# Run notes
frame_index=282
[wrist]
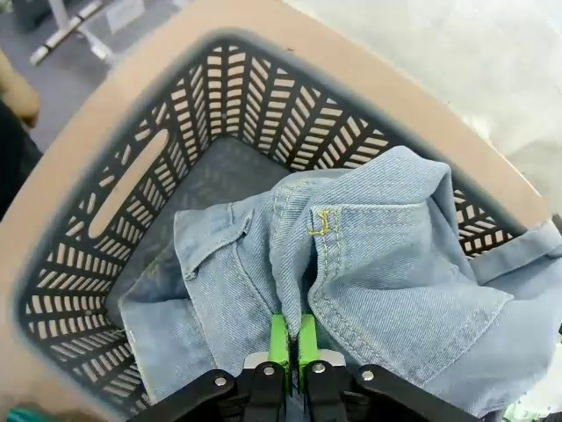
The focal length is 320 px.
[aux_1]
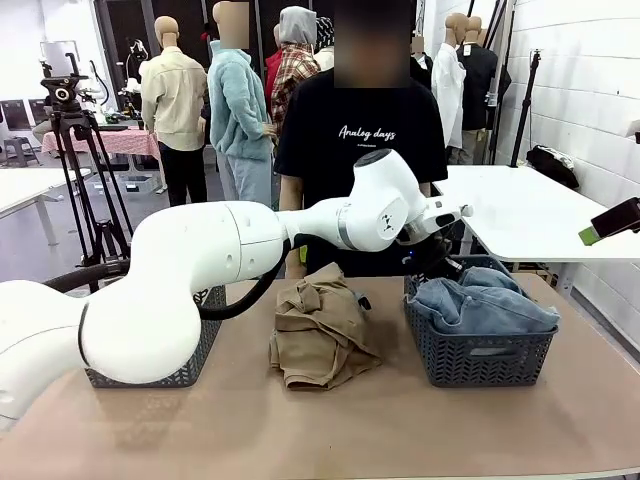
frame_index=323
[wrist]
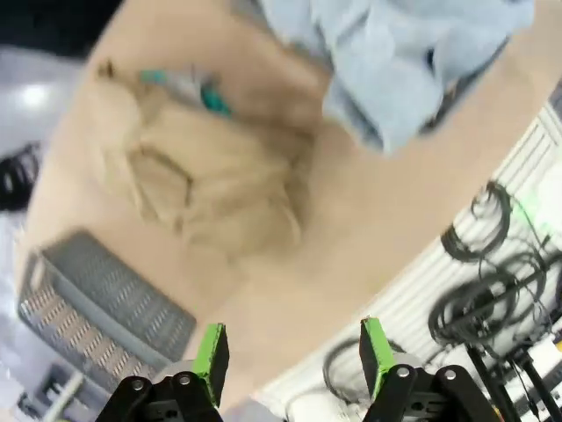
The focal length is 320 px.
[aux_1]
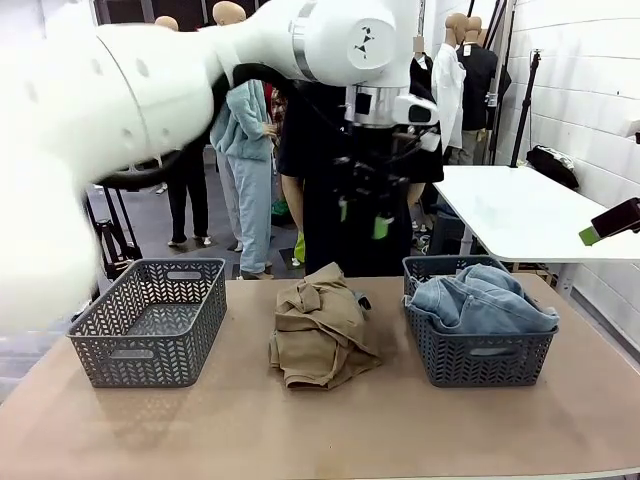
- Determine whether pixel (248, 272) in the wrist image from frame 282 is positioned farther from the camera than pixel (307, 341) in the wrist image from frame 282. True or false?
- True
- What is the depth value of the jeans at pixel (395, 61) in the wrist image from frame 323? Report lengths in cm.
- Estimated at 20.5 centimeters.
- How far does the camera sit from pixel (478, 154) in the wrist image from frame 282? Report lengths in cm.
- It's roughly 34.7 centimeters from the lens.
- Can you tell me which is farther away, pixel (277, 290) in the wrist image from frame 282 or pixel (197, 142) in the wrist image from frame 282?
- Pixel (197, 142) in the wrist image from frame 282, by depth.
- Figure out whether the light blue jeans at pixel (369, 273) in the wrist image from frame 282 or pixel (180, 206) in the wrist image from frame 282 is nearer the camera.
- That would be the light blue jeans at pixel (369, 273) in the wrist image from frame 282.
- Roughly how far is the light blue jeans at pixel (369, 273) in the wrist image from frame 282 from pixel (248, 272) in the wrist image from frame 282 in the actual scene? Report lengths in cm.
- roughly 5.3 centimeters
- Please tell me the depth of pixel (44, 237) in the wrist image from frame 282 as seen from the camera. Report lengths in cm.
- That's 12.8 centimeters.
